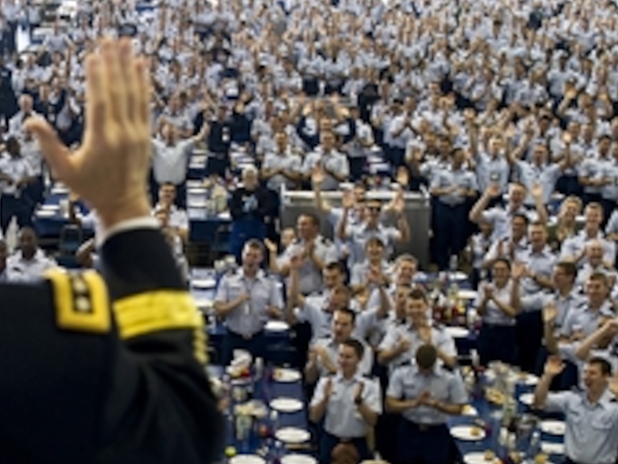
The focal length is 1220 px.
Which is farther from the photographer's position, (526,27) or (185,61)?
(526,27)

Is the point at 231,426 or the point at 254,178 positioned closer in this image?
the point at 231,426

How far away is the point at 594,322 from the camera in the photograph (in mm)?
8559

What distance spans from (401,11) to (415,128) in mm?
10412

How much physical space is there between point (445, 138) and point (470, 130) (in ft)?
2.35

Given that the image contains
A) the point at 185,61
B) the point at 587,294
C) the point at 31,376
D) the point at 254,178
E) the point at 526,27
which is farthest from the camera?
the point at 526,27

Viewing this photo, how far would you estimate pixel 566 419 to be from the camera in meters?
7.12

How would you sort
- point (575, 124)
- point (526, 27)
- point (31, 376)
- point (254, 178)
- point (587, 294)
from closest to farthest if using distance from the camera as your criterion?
point (31, 376) → point (587, 294) → point (254, 178) → point (575, 124) → point (526, 27)

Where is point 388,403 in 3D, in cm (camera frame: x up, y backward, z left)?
(-105, -747, -49)

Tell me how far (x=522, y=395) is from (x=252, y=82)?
401 inches

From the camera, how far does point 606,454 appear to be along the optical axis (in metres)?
6.96

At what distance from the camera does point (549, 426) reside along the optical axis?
25.0ft

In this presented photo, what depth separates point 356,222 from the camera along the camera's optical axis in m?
10.6

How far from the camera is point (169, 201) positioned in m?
10.5

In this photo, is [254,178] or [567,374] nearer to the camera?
[567,374]

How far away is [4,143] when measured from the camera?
1276 centimetres

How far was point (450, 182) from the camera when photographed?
40.8 ft

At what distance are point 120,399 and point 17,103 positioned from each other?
17.8 metres

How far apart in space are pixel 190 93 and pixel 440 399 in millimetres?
9325

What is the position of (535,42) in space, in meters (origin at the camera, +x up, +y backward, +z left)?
(3.26, -21.06, -3.90)

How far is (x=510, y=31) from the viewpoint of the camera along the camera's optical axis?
21929 millimetres

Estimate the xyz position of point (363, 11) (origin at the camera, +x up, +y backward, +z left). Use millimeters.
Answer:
(4563, -25390, -1137)

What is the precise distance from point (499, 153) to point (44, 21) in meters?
16.5
